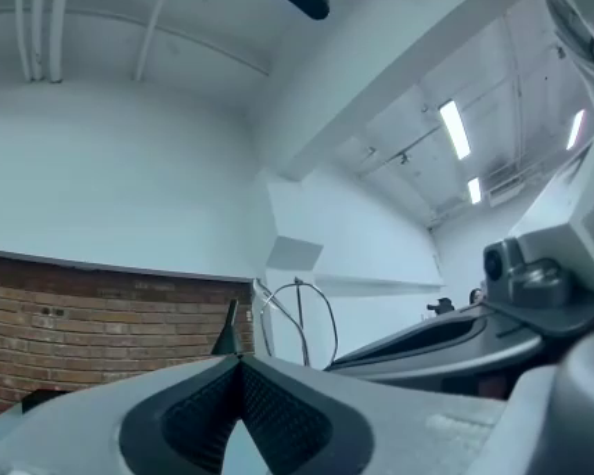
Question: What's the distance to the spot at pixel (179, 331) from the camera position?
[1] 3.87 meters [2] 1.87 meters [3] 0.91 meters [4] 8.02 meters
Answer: 3

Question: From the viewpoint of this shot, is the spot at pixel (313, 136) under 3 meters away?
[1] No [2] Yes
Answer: 2

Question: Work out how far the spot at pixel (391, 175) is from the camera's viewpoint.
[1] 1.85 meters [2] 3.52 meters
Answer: 2

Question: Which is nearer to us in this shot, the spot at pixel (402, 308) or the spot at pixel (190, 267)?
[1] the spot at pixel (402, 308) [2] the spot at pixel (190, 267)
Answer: 2

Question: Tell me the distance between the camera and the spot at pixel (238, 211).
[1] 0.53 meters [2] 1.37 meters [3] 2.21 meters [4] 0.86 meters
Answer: 2

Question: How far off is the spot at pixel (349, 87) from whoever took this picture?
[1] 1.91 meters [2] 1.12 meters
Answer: 2

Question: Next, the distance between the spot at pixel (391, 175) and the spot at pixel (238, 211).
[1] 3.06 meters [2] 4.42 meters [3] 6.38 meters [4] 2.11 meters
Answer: 1

